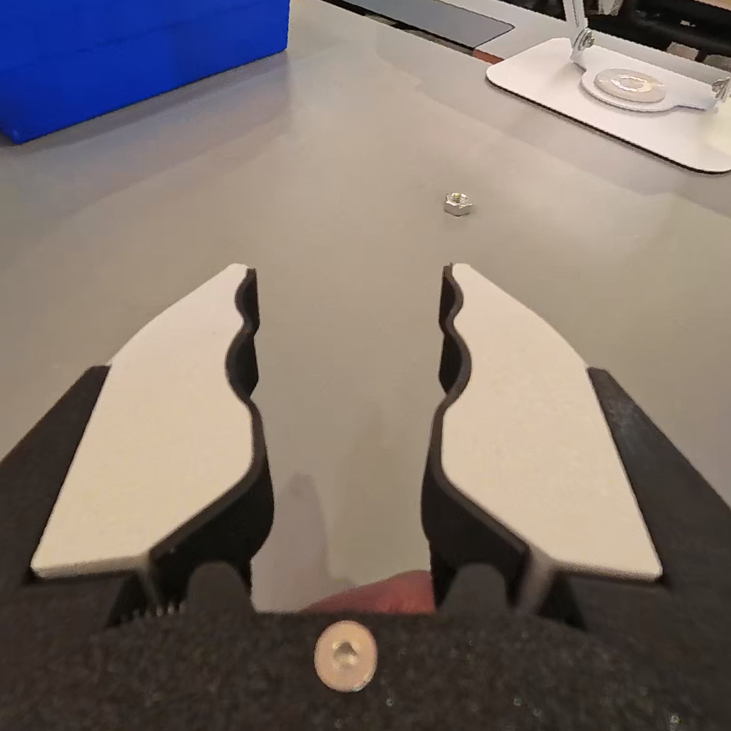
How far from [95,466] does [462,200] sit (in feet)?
0.985

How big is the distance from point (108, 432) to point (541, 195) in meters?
0.341

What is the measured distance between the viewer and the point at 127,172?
1.073 feet

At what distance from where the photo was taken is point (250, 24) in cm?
40.7

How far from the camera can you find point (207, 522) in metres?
0.068

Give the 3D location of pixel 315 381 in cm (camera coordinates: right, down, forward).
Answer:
(-2.4, 0.5, 24.3)

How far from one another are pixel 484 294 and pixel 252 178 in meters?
0.271

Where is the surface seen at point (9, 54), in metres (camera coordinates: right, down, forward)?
(-0.224, -0.197, 0.289)

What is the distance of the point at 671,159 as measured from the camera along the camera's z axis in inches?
14.99

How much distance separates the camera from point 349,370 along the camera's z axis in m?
0.248

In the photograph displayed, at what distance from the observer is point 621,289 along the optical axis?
296 mm

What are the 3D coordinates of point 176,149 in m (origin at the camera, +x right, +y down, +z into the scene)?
(-0.138, -0.161, 0.348)

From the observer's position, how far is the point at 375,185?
34.0 centimetres

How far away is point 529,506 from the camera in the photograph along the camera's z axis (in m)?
0.071

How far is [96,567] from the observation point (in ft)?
0.208
